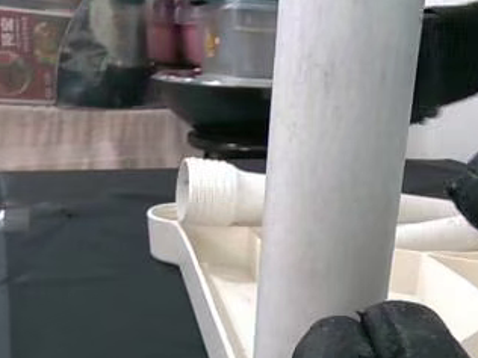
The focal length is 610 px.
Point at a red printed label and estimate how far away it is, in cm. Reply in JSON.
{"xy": [8, 44], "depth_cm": 108.7}
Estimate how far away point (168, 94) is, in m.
1.056
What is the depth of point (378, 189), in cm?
11.9
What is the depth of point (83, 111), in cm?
115.6
